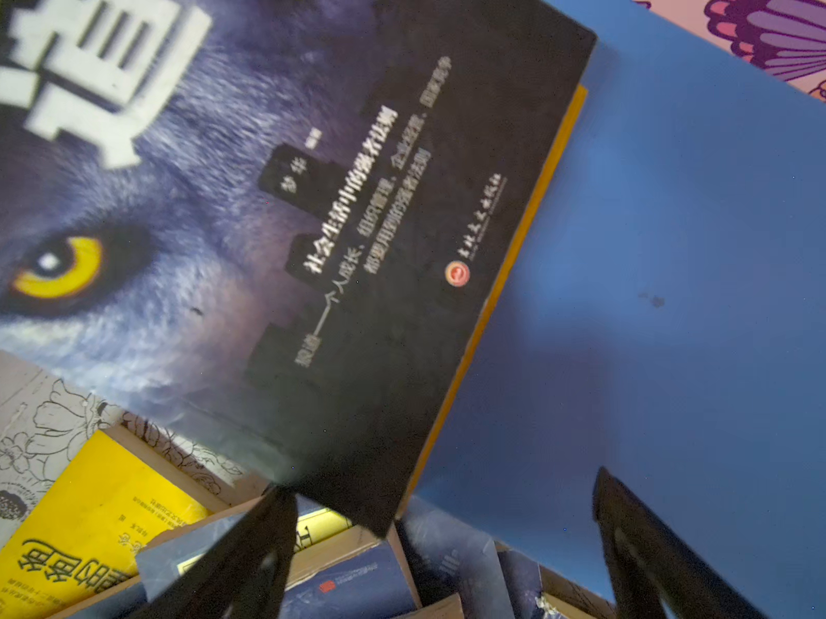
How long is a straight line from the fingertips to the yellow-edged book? 25.1 centimeters
